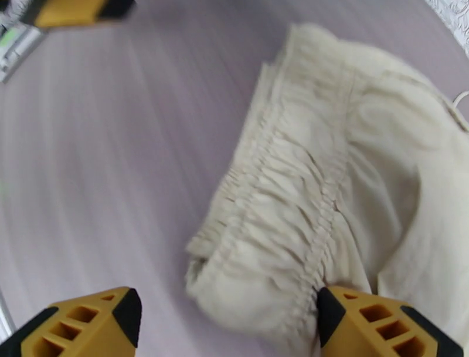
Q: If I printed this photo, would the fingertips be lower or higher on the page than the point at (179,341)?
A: In the photo, the fingertips appear higher than the point at (179,341).
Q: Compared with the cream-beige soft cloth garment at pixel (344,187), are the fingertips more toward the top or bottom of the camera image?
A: The fingertips are nearer the bottom of the camera image than the cream-beige soft cloth garment at pixel (344,187).
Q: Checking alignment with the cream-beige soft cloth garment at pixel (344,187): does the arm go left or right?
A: For the cream-beige soft cloth garment at pixel (344,187), it's right.
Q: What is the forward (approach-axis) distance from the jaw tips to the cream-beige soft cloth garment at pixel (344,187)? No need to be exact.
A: I'd say 6 cm.
